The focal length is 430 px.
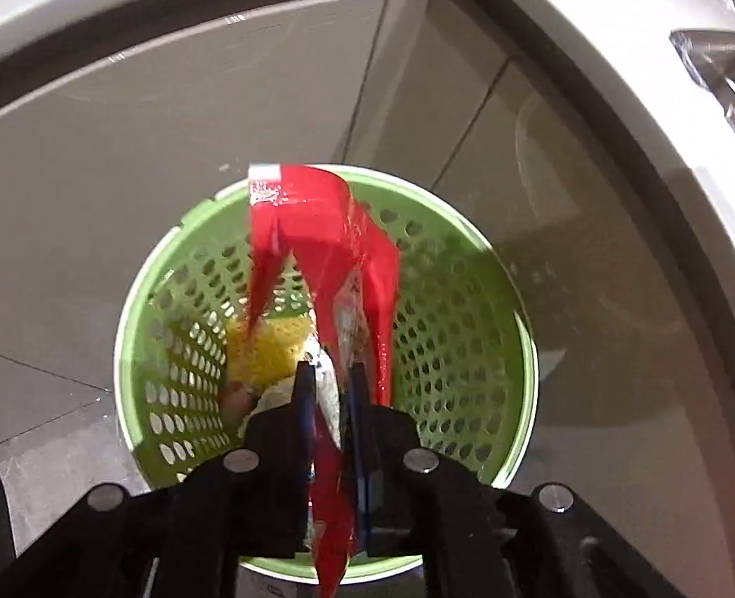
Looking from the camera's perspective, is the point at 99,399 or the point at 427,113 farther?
the point at 99,399

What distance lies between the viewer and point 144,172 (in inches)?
10.56

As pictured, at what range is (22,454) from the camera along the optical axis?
0.721m

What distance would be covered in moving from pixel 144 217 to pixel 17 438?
84.9 centimetres

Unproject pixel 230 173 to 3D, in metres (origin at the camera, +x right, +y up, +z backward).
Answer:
(-0.111, 0.102, -0.331)

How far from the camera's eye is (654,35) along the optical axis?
190mm

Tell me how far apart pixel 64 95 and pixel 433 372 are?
14.42 inches

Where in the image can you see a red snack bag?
[320,235]

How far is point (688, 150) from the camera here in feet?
0.502

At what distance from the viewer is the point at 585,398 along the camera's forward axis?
29.5 centimetres

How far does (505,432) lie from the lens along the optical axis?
0.271m

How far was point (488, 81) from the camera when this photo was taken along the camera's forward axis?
0.249m

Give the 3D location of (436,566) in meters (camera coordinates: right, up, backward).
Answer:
(0.011, -0.040, -0.055)

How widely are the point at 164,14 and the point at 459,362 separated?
0.321 m

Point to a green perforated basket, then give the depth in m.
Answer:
[467,312], 0.325 m

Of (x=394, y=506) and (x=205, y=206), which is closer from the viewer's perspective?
(x=394, y=506)

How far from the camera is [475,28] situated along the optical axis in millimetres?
231

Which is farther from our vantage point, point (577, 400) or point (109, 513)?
point (577, 400)

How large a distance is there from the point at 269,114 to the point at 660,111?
0.254 meters
